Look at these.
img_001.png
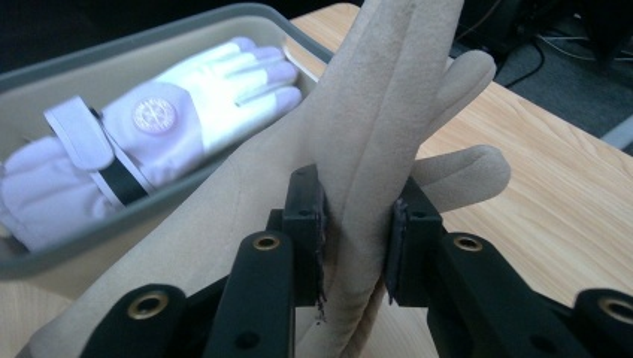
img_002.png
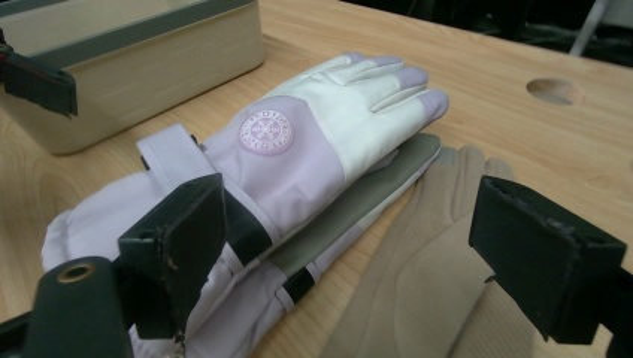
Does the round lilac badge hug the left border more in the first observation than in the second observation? yes
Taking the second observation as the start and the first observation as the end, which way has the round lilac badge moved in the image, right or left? left
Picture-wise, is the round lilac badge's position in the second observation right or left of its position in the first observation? right
